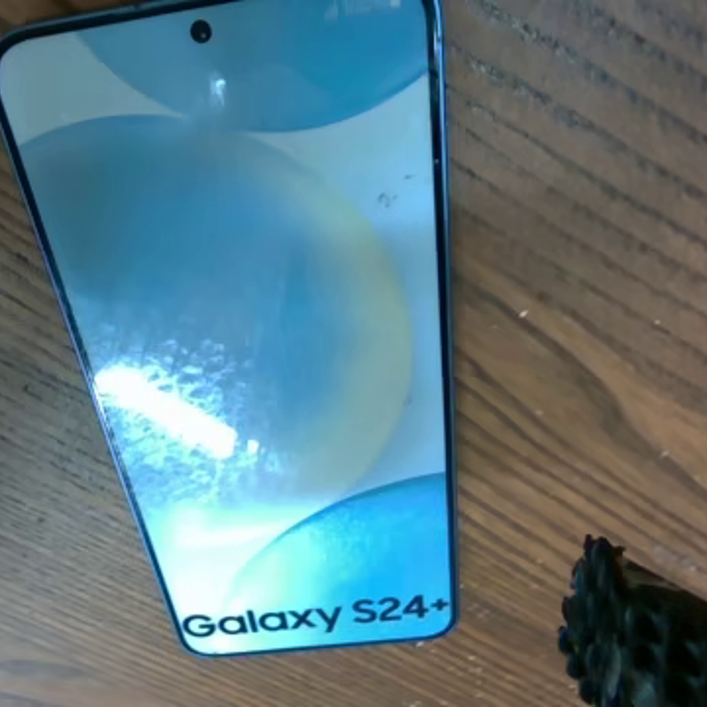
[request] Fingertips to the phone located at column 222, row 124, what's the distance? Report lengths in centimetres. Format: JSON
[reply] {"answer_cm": 7.5}
